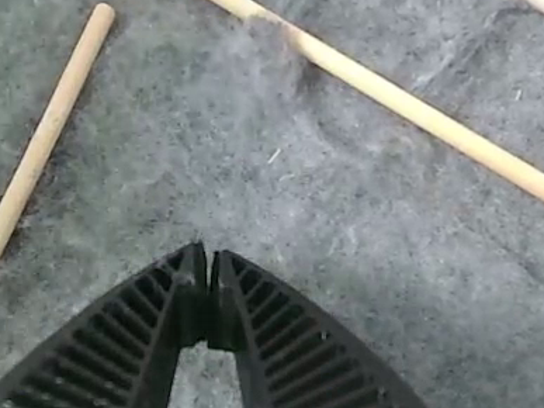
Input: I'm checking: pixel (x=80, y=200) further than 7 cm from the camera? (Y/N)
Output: Y
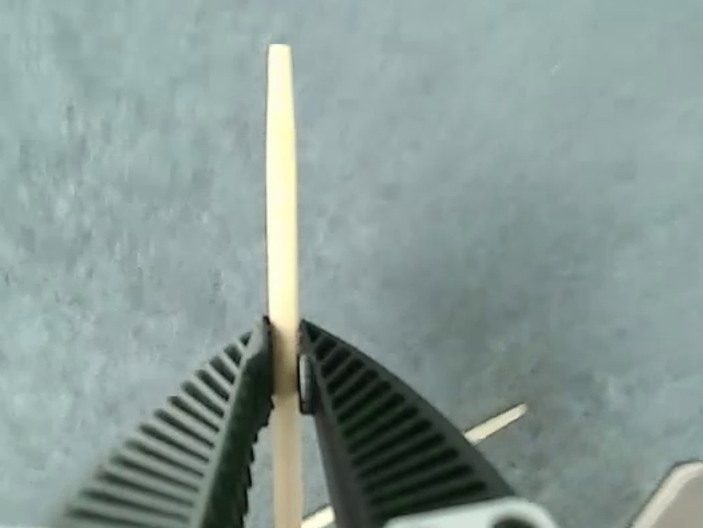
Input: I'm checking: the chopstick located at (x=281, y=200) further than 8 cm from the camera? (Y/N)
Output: Y
